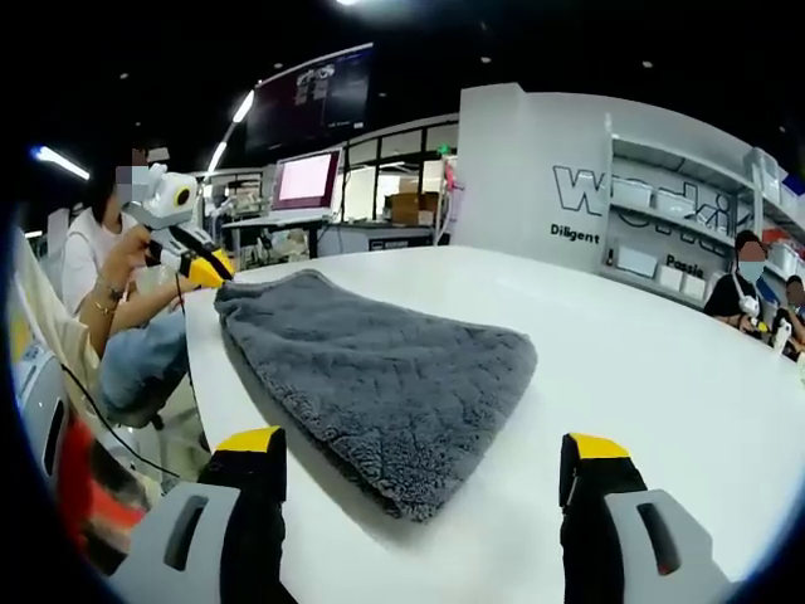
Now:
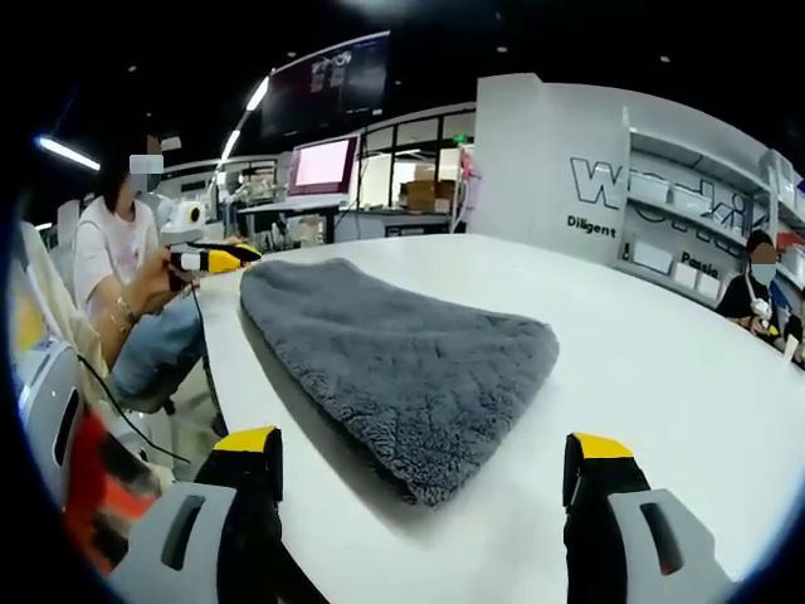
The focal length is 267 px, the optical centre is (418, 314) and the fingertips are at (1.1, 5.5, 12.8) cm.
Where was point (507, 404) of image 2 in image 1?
[490, 420]
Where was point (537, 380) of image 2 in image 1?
[518, 393]
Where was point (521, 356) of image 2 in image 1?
[500, 369]
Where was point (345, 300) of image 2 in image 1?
[325, 316]
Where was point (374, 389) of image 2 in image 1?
[357, 408]
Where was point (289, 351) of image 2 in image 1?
[272, 372]
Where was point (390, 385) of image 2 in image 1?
[373, 404]
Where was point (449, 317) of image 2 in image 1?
[428, 331]
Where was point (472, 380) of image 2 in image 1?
[454, 396]
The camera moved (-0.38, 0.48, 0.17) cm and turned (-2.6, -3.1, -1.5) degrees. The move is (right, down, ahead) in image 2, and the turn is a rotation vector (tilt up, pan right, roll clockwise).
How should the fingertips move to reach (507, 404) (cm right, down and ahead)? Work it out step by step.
Match in image 1: (490, 420)
Lens distortion: small
Without the rotation = (490, 420) rotated by (2.6, 3.1, 1.5) degrees = (502, 410)
Shift in y = 410 - 404 = 6 px, too small to triangulate
Depth ≈ 13.1 cm
Right of the camera ≈ 4.8 cm
Down from the camera ≈ 4.8 cm
From the fingertips = (right, down, depth) - fingertips = (4.8, 4.8, 13.1) - (1.1, 5.5, 12.8) = (3.7, -0.7, 0.3) cm
Between the fingers? maybe
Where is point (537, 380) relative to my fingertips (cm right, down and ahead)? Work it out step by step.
Match in image 1: (518, 393)
Lens distortion: small
Without the rotation = (518, 393) rotated by (2.6, 3.1, 1.5) degrees = (531, 384)
Shift in x = 531 - 537 = -6 px, too small to triangulate
Depth ≈ 15.7 cm
Right of the camera ≈ 7.7 cm
Down from the camera ≈ 4.3 cm
From the fingertips = (right, down, depth) - fingertips = (7.7, 4.3, 15.7) - (1.1, 5.5, 12.8) = (6.6, -1.2, 2.9) cm
Between the fingers? no
